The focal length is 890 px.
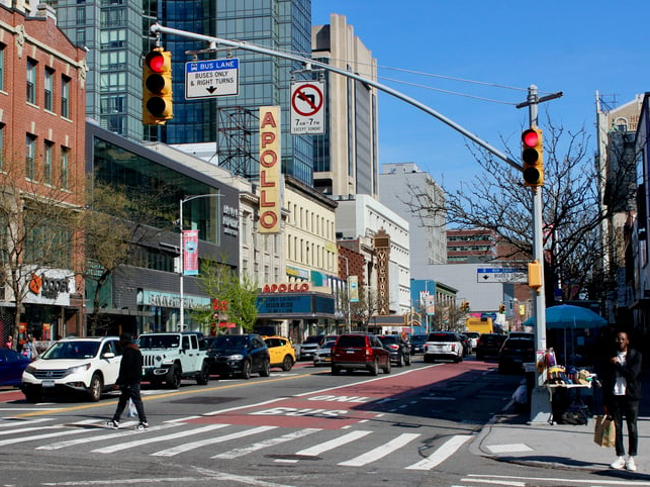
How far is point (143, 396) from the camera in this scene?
25208 mm

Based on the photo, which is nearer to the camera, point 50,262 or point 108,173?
point 50,262

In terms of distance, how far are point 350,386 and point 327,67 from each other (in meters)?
15.8

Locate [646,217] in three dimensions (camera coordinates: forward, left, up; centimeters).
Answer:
(6085, -2193, 176)

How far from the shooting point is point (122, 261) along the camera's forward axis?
42601mm

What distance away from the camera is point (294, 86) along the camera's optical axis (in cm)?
1942

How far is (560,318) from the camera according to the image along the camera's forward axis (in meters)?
27.5

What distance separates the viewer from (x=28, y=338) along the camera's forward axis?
3958 cm

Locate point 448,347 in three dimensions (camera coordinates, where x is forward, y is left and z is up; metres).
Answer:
(50.94, -7.04, -5.91)

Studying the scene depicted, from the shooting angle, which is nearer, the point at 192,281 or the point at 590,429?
the point at 590,429

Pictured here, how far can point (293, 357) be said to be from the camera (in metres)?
43.4

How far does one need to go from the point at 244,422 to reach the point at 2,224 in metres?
19.9

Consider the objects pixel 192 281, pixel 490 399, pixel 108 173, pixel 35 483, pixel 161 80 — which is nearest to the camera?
pixel 35 483

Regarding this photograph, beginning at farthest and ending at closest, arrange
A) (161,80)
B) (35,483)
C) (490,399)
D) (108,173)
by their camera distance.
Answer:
(108,173) > (490,399) > (161,80) > (35,483)

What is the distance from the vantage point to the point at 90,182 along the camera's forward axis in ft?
130

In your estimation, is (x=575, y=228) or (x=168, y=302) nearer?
(x=575, y=228)

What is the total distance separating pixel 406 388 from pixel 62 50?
27.6 m

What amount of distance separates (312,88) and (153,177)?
132 ft

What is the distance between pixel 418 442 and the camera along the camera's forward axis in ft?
51.8

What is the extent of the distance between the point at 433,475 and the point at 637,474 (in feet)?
9.00

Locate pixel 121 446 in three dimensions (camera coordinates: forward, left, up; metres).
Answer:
(13.99, 3.18, -3.17)

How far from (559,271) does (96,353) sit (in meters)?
17.7

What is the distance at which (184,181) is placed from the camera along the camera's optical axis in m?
63.0
